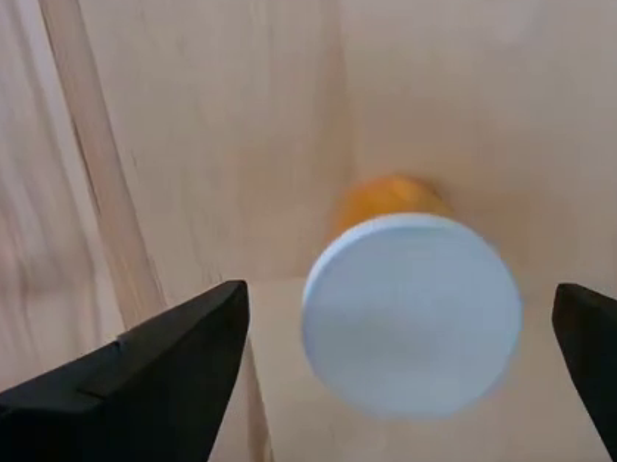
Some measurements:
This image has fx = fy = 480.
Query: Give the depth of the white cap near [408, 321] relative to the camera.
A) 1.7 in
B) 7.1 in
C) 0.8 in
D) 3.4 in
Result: D
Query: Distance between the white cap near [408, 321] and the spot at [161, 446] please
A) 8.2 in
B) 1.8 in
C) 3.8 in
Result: B
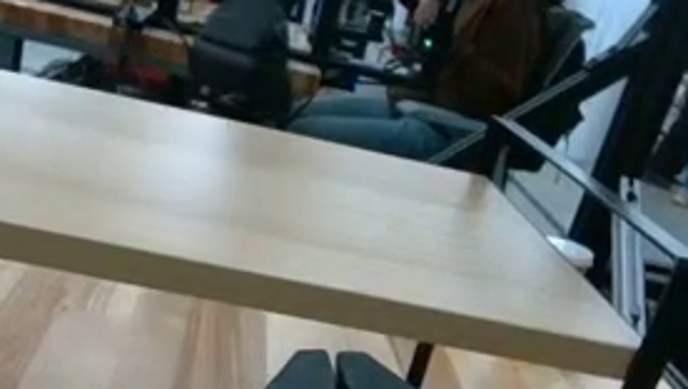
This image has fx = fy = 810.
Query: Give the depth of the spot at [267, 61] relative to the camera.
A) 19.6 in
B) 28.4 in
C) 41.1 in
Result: B
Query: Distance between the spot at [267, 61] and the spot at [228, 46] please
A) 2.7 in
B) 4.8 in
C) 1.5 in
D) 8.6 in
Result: C
